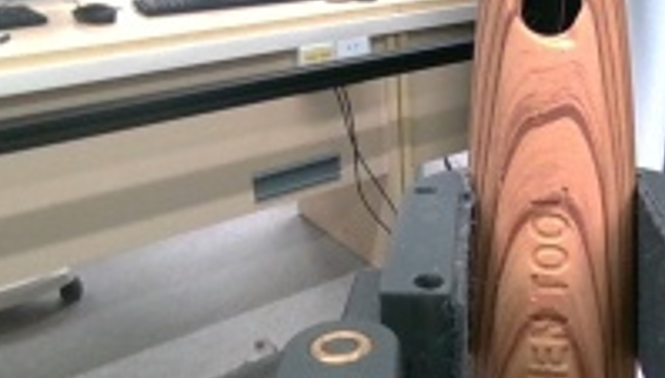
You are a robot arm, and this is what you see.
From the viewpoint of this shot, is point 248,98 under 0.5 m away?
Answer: No
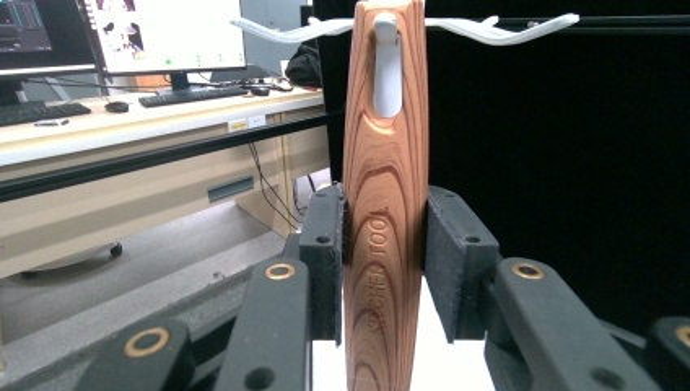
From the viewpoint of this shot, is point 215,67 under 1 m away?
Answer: No
